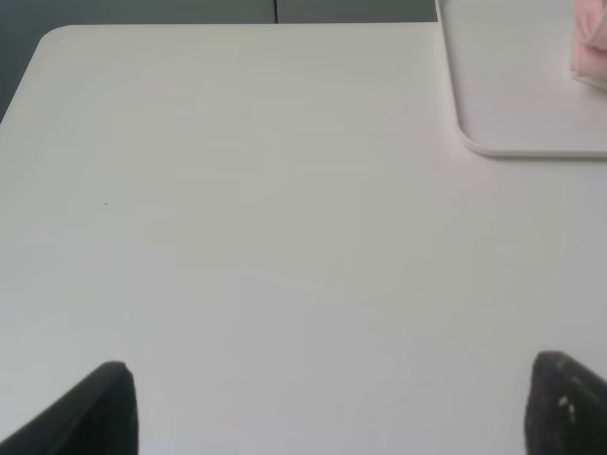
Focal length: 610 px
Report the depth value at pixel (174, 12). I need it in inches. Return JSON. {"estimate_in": 30.0}
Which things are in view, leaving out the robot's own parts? A white table, a pale tray with a rounded corner and a pink cloth-like item are in view.
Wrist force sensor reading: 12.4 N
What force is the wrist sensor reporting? 12.4 N
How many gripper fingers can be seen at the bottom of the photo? There are two gripper fingers.
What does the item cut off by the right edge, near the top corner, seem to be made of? Soft fabric
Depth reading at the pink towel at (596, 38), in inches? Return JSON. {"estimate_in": 22.3}
